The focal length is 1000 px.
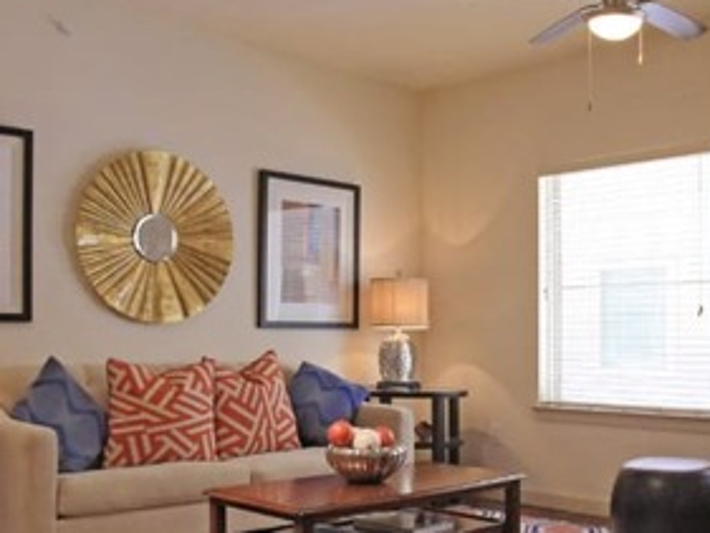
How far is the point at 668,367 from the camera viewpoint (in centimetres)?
532

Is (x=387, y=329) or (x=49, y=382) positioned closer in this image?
(x=49, y=382)

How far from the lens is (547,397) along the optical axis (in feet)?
19.3

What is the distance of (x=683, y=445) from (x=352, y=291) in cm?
220

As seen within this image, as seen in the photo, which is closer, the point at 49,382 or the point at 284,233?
the point at 49,382

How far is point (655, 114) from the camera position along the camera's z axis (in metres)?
5.38

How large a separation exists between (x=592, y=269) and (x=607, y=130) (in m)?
0.81

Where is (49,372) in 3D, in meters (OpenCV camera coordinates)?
(-1.32, 0.47, 4.45)

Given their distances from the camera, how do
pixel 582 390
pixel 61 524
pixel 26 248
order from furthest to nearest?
pixel 582 390 > pixel 26 248 > pixel 61 524

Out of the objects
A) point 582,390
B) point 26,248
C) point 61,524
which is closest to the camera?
point 61,524

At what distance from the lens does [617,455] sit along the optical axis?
5466 millimetres

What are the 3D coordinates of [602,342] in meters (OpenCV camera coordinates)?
(1.44, 0.44, 5.68)

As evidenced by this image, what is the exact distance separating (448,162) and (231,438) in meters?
2.63

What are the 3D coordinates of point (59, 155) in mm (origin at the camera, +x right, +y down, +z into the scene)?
(-1435, -541, 5028)

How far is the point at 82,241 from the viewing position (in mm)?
5056

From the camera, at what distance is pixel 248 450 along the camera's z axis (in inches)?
187

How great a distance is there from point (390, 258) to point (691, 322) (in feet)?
6.66

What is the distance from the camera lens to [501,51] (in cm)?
579

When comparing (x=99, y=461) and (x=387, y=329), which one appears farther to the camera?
(x=387, y=329)

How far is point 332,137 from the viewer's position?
6179mm

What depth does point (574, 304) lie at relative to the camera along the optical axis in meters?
5.83

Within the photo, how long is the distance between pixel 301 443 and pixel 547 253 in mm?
1951

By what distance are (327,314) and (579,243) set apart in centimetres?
157
